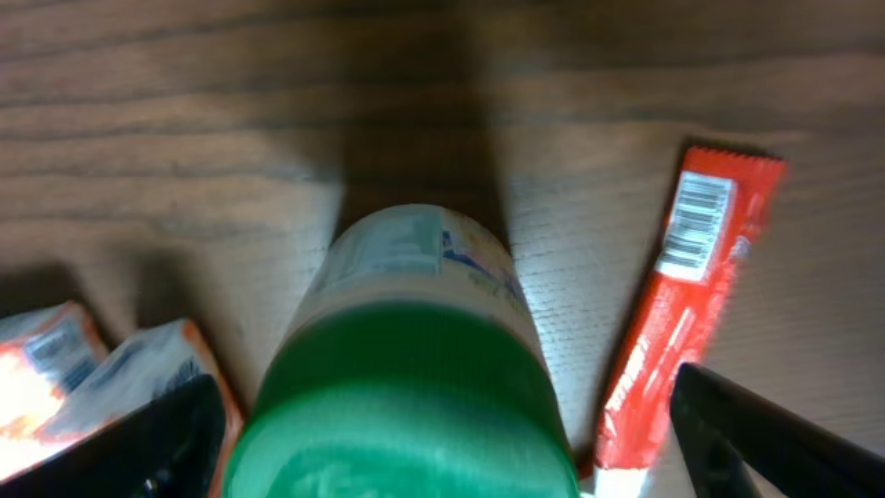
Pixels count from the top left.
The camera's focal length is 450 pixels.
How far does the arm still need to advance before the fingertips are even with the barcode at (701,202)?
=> 58 millimetres
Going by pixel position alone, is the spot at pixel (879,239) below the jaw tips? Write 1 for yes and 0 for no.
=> 0
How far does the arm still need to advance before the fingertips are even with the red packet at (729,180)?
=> 60 millimetres
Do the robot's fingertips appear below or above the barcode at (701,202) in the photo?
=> below
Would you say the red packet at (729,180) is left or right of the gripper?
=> right
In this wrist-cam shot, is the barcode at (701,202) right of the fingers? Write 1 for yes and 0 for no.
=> 1
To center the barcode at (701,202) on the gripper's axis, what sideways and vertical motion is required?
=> right 80 millimetres and up 27 millimetres
